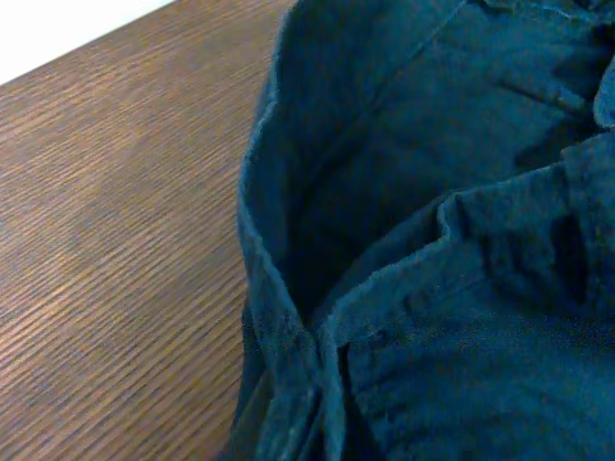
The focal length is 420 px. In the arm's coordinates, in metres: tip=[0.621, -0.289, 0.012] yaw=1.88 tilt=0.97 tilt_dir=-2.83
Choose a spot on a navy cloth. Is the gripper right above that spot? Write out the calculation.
Navy cloth: at (475, 187)
Where the gripper would land: (300, 391)
Gap right in the picture ≈ 0.059 m
Gap up in the picture ≈ 0.066 m
Picture right, in the arm's axes = (cos(yaw), sin(yaw)) = (cos(1.88), sin(1.88)) = (-0.304, 0.953)
Picture up, in the arm's axes = (-sin(yaw), cos(yaw)) = (-0.953, -0.304)
Move = gap right * picture right + gap up * picture up = 0.059 * (-0.304, 0.953) + 0.066 * (-0.953, -0.304) = (-0.081, 0.036) m
New position = tip + move = (0.621, -0.289) + (-0.081, 0.036) = (0.540, -0.253) m
Length of the move = sqrt((-0.081)^2 + 0.036^2) = 0.089 m
Lined up (within 0.02 m)? 0.089 >= 0.02, so no
